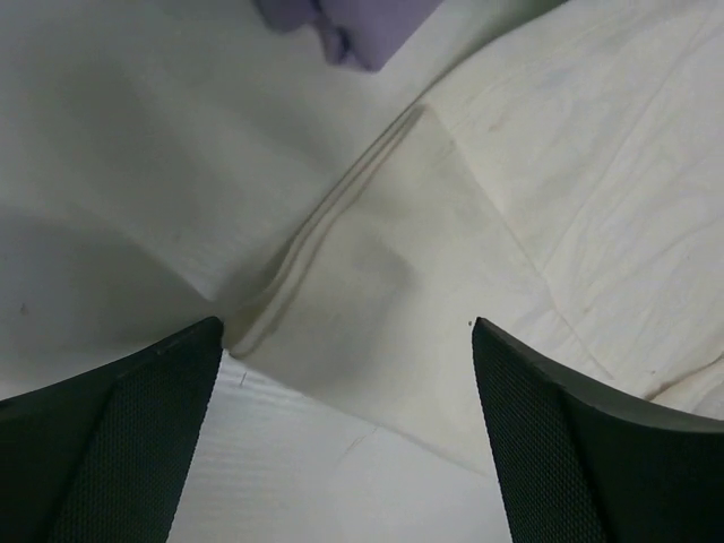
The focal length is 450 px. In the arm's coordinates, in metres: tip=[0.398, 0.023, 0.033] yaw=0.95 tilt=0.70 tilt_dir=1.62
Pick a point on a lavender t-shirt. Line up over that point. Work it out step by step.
Lavender t-shirt: pixel (351, 28)
Spot straight below the gripper: (313, 297)
Error right in the picture ≈ 0.008 m
Error up in the picture ≈ 0.088 m
Picture right, in the arm's axes = (cos(yaw), sin(yaw)) = (cos(0.95), sin(0.95)) = (0.582, 0.813)
Picture up, in the arm's axes = (-sin(yaw), cos(yaw)) = (-0.813, 0.582)
Move = error right × picture right + error up × picture up = 0.008 × (0.582, 0.813) + 0.088 × (-0.813, 0.582) = (-0.067, 0.058) m
Goal = tip + move = (0.398, 0.023) + (-0.067, 0.058) = (0.331, 0.081) m
Distance to move = √((-0.067)² + 0.058²) = 0.089 m
Lined up to begin with (within 0.02 m)? 0.089 ≥ 0.02, so no
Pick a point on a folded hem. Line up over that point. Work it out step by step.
Folded hem: pixel (303, 251)
Spot straight below the gripper: (313, 297)
Error right in the picture ≈ -0.003 m
Error up in the picture ≈ 0.019 m
Picture right, in the arm's axes = (cos(yaw), sin(yaw)) = (cos(0.95), sin(0.95)) = (0.582, 0.813)
Picture up, in the arm's axes = (-sin(yaw), cos(yaw)) = (-0.813, 0.582)
Move = error right × picture right + error up × picture up = -0.003 × (0.582, 0.813) + 0.019 × (-0.813, 0.582) = (-0.017, 0.009) m
Goal = tip + move = (0.398, 0.023) + (-0.017, 0.009) = (0.381, 0.032) m
Distance to move = √((-0.017)² + 0.009²) = 0.019 m
Lined up to begin with (within 0.02 m)? 0.019 < 0.02, so yes
